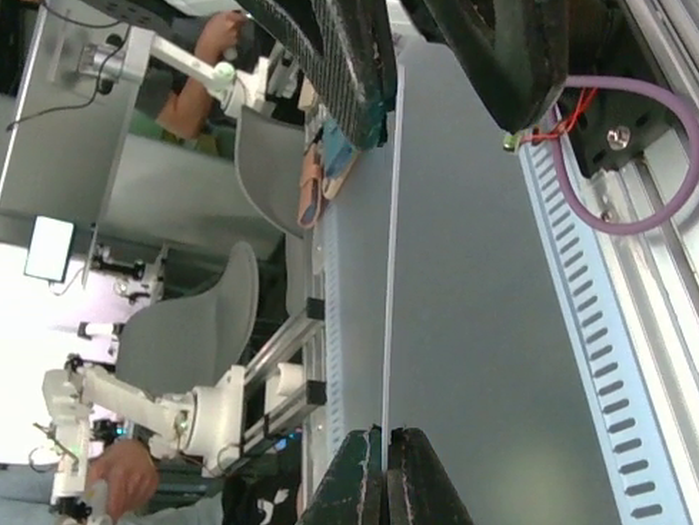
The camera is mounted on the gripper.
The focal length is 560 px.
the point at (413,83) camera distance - 65.3cm
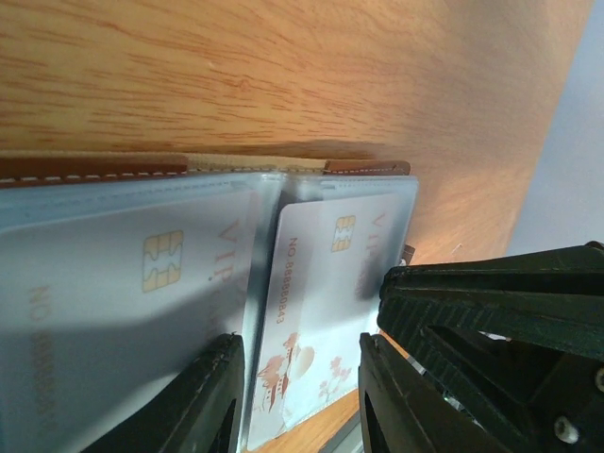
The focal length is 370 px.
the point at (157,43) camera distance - 6.5cm
